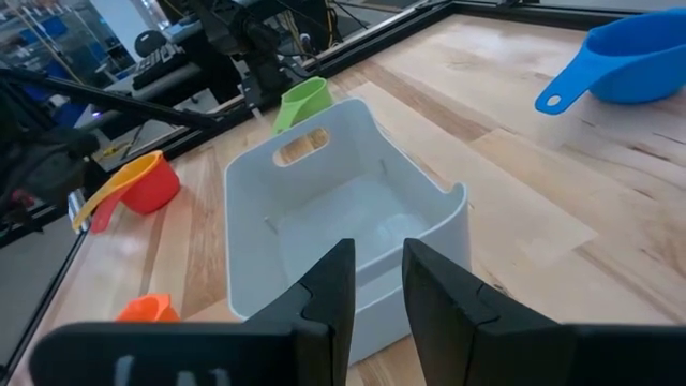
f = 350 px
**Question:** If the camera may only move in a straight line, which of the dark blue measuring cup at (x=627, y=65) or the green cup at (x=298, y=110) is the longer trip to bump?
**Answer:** the green cup

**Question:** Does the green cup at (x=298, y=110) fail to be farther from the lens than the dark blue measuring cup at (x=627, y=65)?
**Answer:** no

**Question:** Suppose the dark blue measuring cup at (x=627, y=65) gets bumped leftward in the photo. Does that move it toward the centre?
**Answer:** yes

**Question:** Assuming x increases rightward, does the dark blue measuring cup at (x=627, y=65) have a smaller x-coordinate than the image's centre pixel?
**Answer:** no

